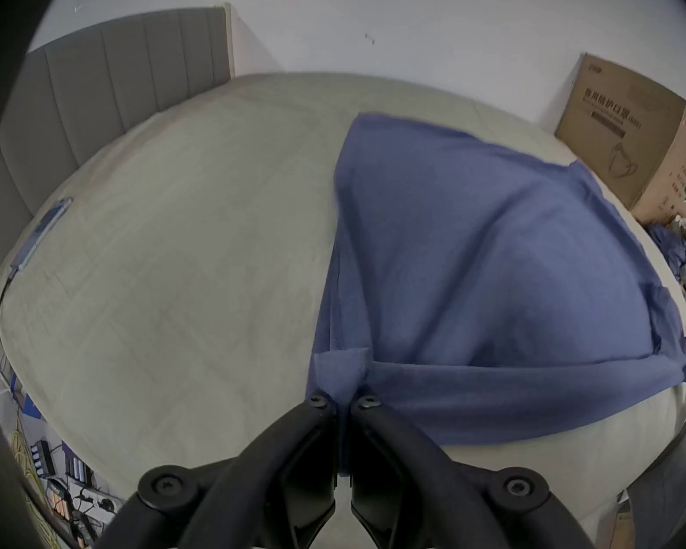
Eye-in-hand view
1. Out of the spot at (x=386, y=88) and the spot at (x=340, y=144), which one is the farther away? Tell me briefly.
The spot at (x=386, y=88) is more distant.
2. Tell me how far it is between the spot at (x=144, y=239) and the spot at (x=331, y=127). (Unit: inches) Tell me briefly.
About 11.5 in apart.
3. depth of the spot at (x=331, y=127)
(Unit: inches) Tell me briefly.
That's 13.0 in.
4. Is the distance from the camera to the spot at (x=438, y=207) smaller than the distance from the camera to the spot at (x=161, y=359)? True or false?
False
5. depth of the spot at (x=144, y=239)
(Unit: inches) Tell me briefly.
I'd say 6.9 in.
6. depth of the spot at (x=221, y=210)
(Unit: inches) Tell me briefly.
Roughly 7.9 in from the viewpoint.
